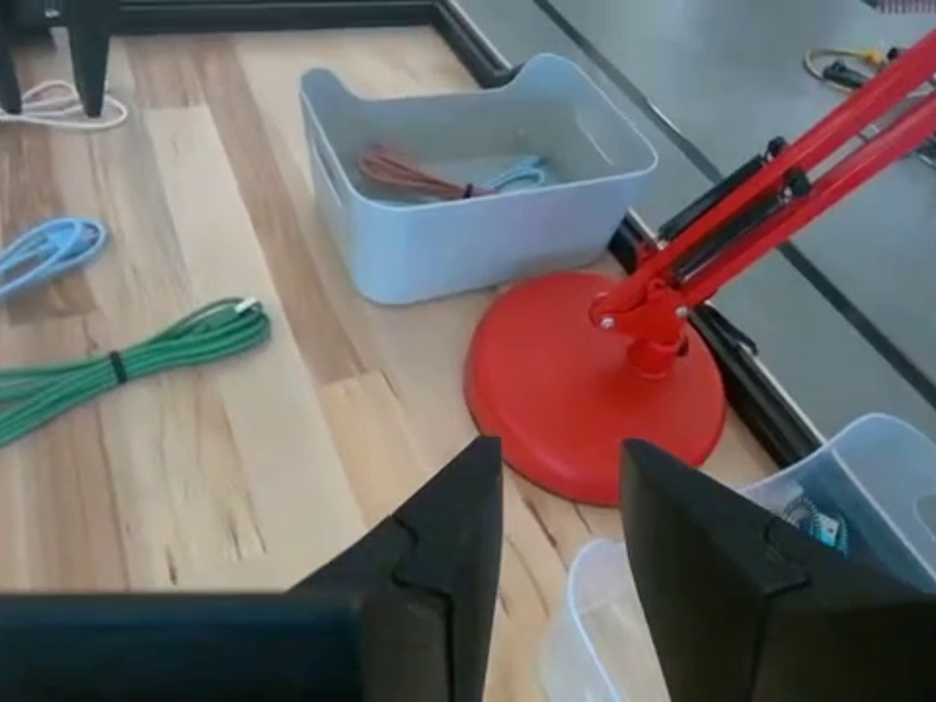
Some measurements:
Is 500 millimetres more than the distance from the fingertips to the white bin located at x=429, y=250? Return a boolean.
True
